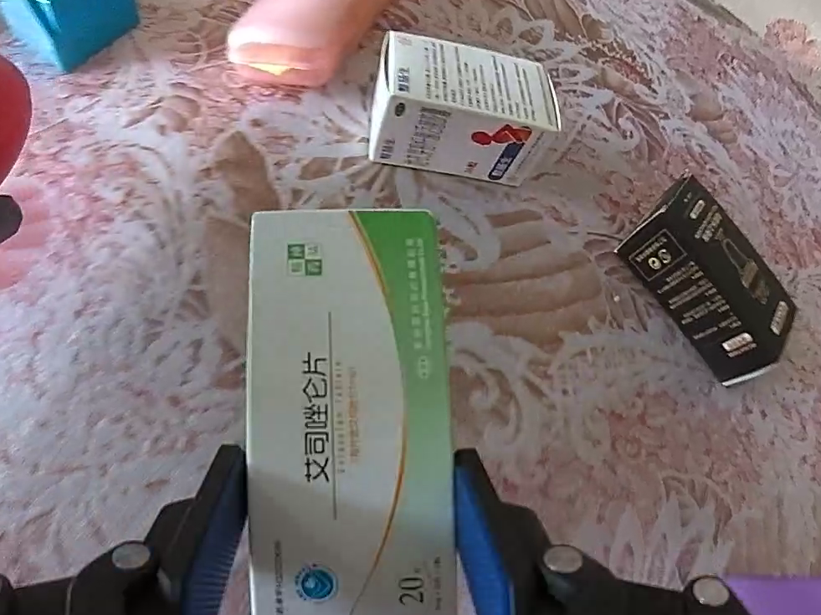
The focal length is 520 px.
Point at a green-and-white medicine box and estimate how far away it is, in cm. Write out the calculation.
Position in the image: (351, 413)
Opposite edges: (246, 430), (450, 424)
Size in pixels = √((450 − 246)² + (430 − 424)²) = 204 px
Actual size ≈ 4.5 cm
Depth = focal length × actual size / size in pixels = 520 × 4.5 / 204 = 11.5 cm
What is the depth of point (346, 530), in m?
0.10
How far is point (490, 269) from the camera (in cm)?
19.3
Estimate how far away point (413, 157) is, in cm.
19.5
